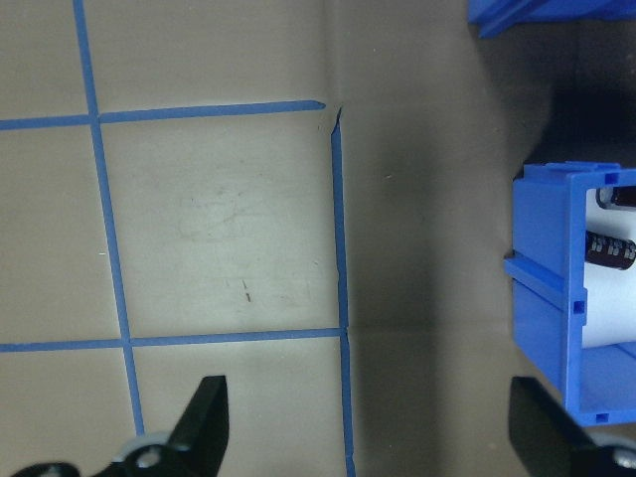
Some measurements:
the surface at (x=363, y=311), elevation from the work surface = 0.0 inches.
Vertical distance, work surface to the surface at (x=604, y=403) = 4.2 inches.
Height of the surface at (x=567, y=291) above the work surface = 4.9 inches.
